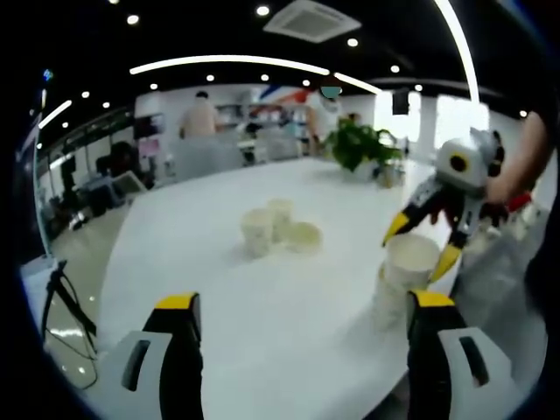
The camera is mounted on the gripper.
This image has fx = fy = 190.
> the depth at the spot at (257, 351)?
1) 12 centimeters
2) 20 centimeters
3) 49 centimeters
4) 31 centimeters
2
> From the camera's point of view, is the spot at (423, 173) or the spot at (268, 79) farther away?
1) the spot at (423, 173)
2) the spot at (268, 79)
2
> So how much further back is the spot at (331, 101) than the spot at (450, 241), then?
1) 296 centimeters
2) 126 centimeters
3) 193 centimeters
2
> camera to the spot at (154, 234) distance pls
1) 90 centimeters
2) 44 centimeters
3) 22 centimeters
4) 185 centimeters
2
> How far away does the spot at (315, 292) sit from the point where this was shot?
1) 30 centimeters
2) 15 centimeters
1
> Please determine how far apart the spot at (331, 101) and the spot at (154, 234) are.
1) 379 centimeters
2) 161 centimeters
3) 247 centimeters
2
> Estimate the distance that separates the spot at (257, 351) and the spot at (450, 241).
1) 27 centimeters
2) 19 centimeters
1
